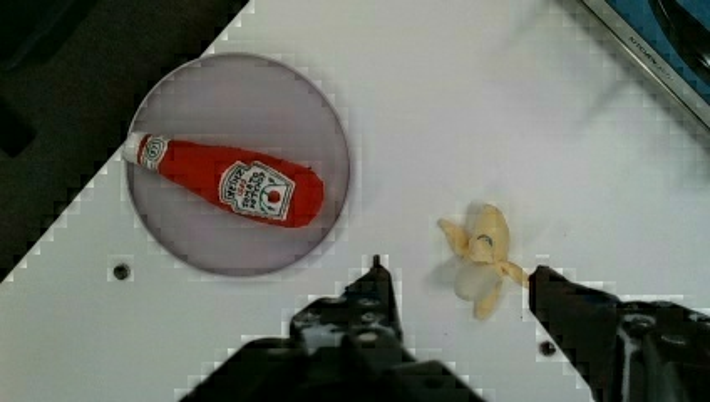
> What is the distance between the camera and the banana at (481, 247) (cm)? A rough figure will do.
Looking through the camera, the banana at (481, 247) is about 58 cm away.
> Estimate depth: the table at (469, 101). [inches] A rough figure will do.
From where the picture was taken, the table at (469, 101) is about 23 in away.
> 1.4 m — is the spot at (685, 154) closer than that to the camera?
yes
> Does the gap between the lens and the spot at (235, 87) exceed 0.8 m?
no
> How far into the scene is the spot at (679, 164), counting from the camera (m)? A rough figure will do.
From where the picture was taken, the spot at (679, 164) is about 0.60 m away.
